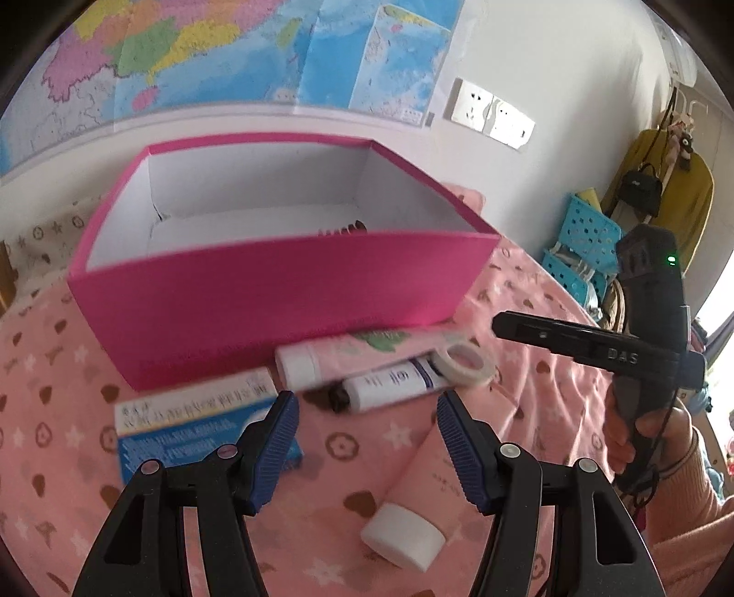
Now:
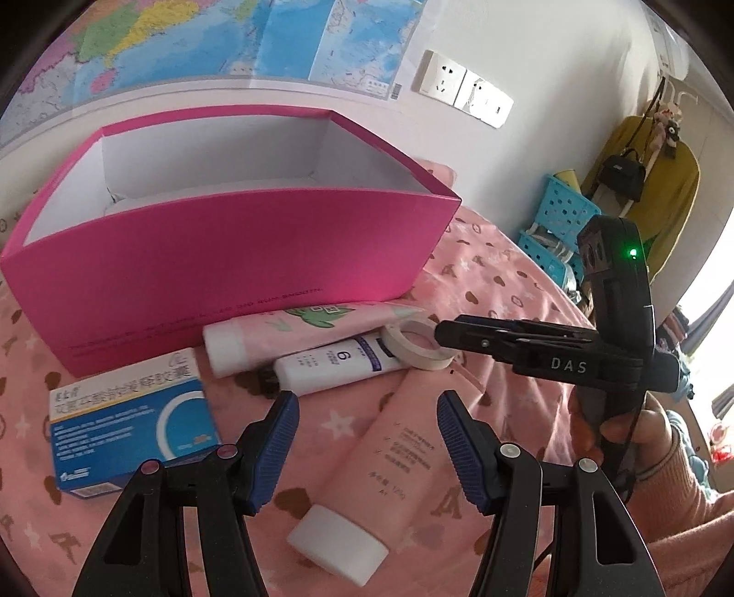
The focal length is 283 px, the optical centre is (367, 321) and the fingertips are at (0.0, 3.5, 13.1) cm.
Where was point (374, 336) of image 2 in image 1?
[425, 358]
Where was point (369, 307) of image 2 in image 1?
[423, 333]
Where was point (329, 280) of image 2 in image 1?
[383, 308]
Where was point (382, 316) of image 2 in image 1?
[434, 341]
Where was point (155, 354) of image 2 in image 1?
[230, 373]
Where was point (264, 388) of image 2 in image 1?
[334, 404]
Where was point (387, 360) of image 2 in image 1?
[438, 379]
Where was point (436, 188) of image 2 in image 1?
[478, 225]
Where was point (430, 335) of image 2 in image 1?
[472, 356]
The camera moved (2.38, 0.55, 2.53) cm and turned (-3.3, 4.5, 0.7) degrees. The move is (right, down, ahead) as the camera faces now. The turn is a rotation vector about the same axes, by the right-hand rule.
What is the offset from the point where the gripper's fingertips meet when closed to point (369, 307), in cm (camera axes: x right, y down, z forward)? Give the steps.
Match in image 1: (423, 333)
Lens distortion: small
Corrected for the turn = (423, 333) rotated by (3.3, -4.5, -0.7) degrees = (400, 316)
Disparity in x = 400 - 369 = 31 px
Pixels from centre = 400 - 367 = 33 px
Depth = (focal length * move right - pixels from centre * move ahead) / disparity = (283 * 2.38 - 33 * 2.53) / 31 = (673.54 - 83.49) / 31 = 590.05 / 31 = 19.0 cm
Right of the camera = (x - centre x) * depth / focal length = (369 - 367) * 19.0 / 283 = 0.1 cm
Down from the camera = (y - centre y) * depth / focal length = (307 - 321) * 19.0 / 283 = -0.9 cm
Offset = (right, down, depth) - fingertips = (0.1, -0.9, 19.0) - (0.0, 3.5, 13.1) = (0.1, -4.4, 5.9) cm
Between the fingers? no
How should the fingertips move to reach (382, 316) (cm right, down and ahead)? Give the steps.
Match in image 1: (434, 341)
Lens distortion: small
Corrected for the turn = (434, 341) rotated by (3.3, -4.5, -0.7) degrees = (411, 324)
Disparity in x = 411 - 382 = 29 px
Pixels from centre = 411 - 367 = 44 px
Depth = (focal length * move right - pixels from centre * move ahead) / disparity = (283 * 2.38 - 44 * 2.53) / 29 = (673.54 - 111.32) / 29 = 562.22 / 29 = 19.4 cm
Right of the camera = (x - centre x) * depth / focal length = (382 - 367) * 19.4 / 283 = 1.0 cm
Down from the camera = (y - centre y) * depth / focal length = (316 - 321) * 19.4 / 283 = -0.3 cm
Offset = (right, down, depth) - fingertips = (1.0, -0.3, 19.4) - (0.0, 3.5, 13.1) = (1.0, -3.8, 6.3) cm
Between the fingers? no
